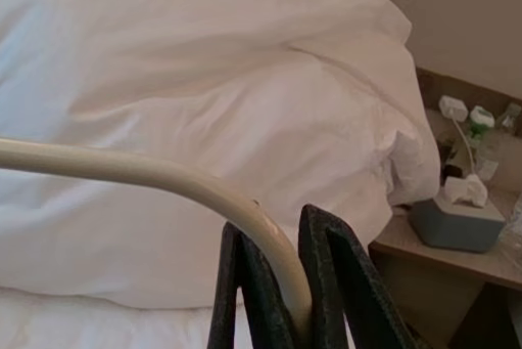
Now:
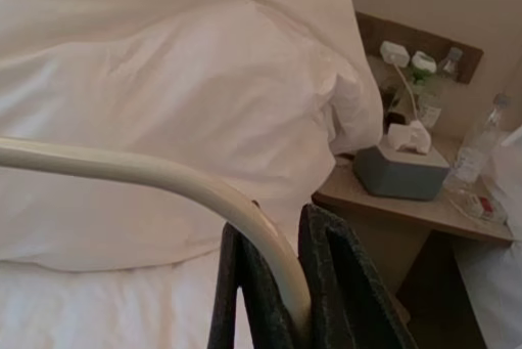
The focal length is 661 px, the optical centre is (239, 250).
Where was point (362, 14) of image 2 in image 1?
[422, 71]
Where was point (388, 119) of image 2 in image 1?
[445, 172]
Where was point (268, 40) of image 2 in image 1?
[332, 98]
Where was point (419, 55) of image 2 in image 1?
[477, 110]
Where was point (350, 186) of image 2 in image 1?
[406, 236]
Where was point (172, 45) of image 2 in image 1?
[243, 102]
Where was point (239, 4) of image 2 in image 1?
[307, 64]
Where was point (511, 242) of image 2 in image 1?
out of view
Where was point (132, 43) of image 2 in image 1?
[207, 99]
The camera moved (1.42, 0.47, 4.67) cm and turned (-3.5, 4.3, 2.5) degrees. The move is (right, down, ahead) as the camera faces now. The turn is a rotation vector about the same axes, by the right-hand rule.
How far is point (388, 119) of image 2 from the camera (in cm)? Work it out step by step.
Same point in image 1: (445, 172)
Lens distortion: small
With the camera's turn undone = (445, 172) rotated by (3.5, -4.3, -2.5) degrees = (389, 125)
Disparity in y = 125 - 119 = 6 px, too small to triangulate
Depth ≈ 143.0 cm
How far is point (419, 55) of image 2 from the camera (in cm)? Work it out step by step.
Same point in image 1: (477, 110)
Lens distortion: small
With the camera's turn undone = (477, 110) rotated by (3.5, -4.3, -2.5) degrees = (418, 62)
Disparity in y = 62 - 55 = 7 px, too small to triangulate
Depth ≈ 157.1 cm
